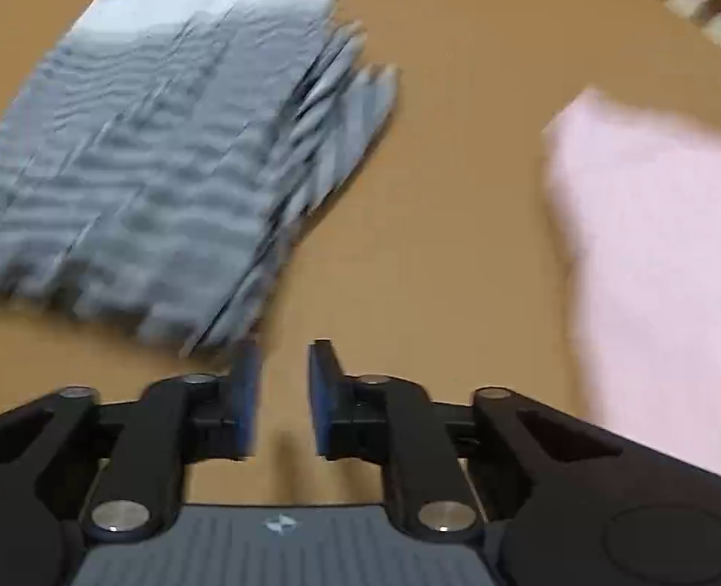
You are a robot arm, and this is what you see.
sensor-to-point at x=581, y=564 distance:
5.1 centimetres
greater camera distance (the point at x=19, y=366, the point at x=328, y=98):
The point at x=328, y=98
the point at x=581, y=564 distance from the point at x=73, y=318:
25.1 centimetres
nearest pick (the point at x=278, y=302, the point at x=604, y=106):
The point at x=278, y=302
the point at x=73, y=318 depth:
24.2 centimetres
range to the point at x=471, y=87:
32.2 centimetres
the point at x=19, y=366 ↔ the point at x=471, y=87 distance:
30.1 centimetres
